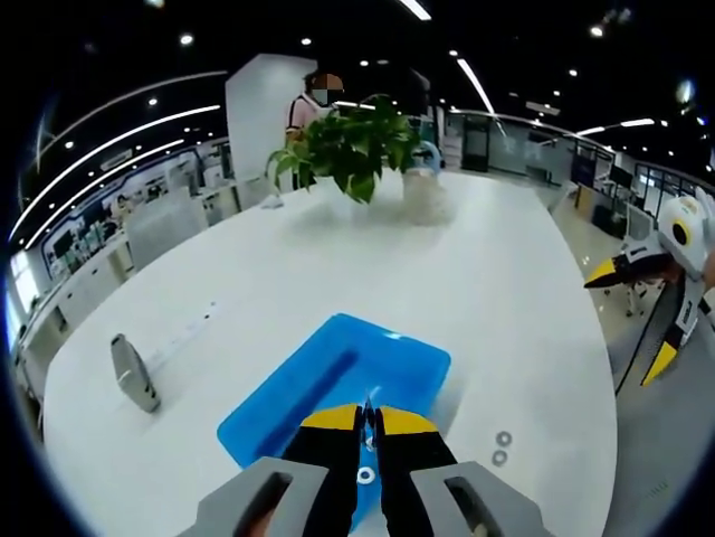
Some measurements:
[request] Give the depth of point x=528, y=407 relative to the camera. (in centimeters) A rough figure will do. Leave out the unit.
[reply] 18
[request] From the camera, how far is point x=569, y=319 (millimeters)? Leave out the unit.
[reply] 269
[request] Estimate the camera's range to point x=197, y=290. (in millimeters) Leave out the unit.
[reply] 389
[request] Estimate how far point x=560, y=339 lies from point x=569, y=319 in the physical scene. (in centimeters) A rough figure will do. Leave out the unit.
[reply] 6
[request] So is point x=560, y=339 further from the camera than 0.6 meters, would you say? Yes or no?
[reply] No.
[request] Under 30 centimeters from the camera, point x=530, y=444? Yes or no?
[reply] Yes.
